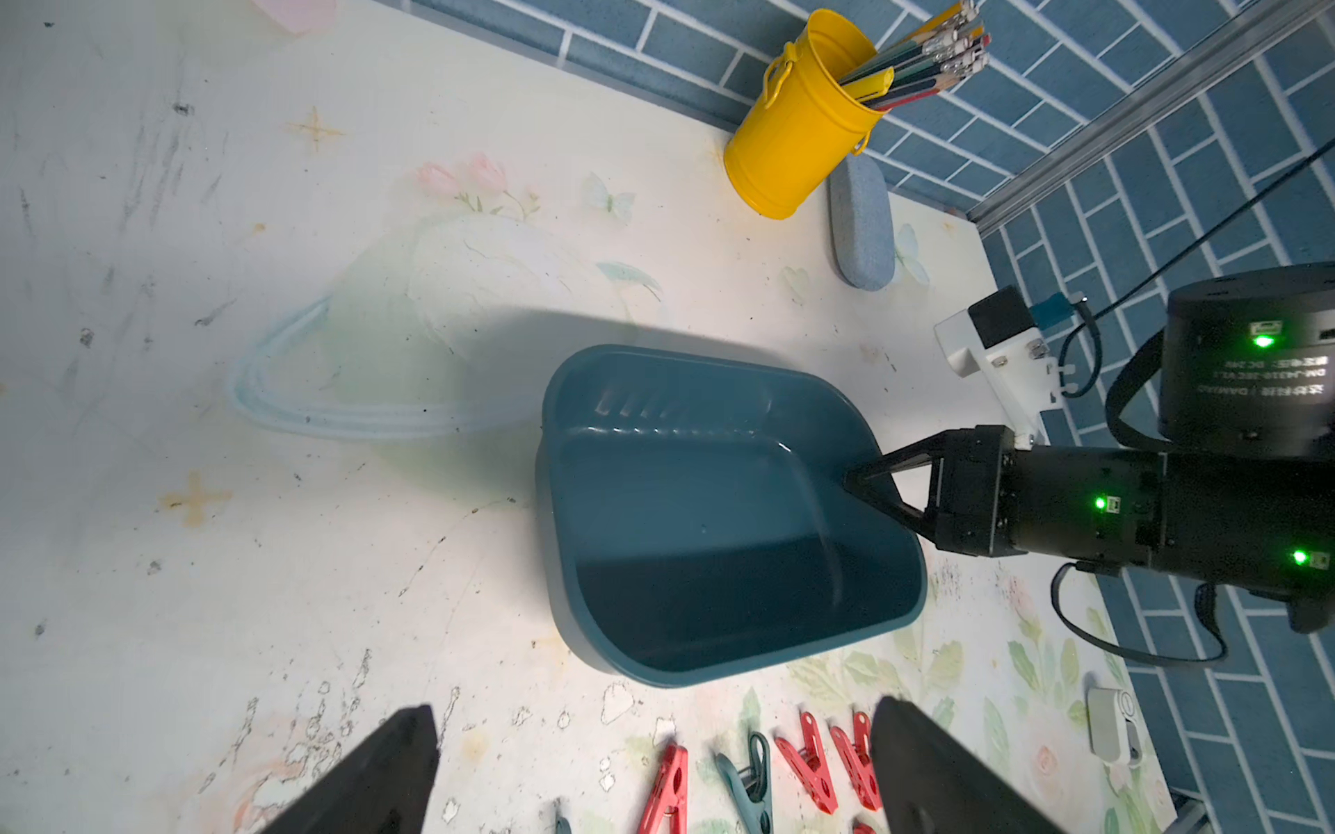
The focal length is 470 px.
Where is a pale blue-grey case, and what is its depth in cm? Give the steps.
Position in the image: (860, 224)
Opposite edges: (829, 224), (892, 217)
Span in pixels = sqrt((892 - 829)^2 + (224 - 217)^2) = 63 px
Actual span: about 6.6 cm
Distance = focal length * actual span / span in pixels = 470 * 6.6 / 63 = 49.2 cm
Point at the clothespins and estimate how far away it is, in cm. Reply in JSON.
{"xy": [809, 764], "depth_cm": 31.5}
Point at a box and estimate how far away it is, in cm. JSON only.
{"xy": [715, 521], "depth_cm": 31.8}
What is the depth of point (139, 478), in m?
0.21
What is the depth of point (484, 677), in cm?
24.8
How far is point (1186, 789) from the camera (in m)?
0.53
